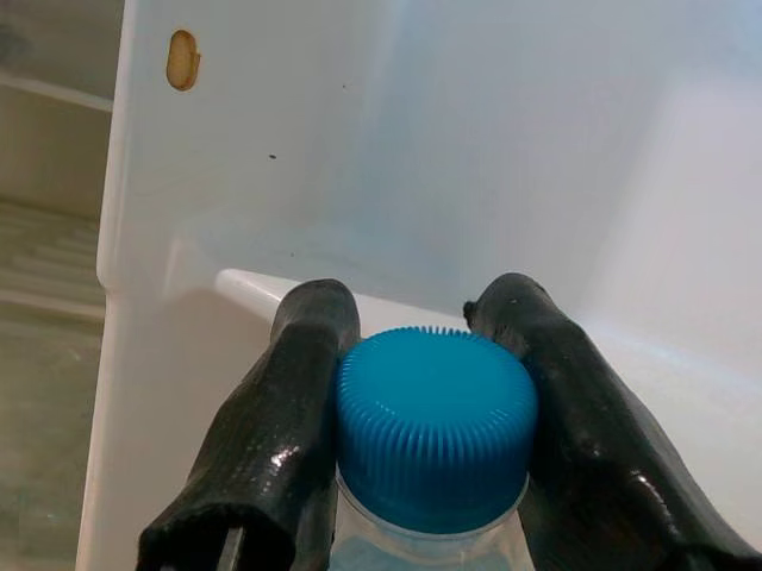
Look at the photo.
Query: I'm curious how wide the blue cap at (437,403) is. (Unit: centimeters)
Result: ~2.6 centimeters
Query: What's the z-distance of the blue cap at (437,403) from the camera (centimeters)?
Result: ~6.4 centimeters
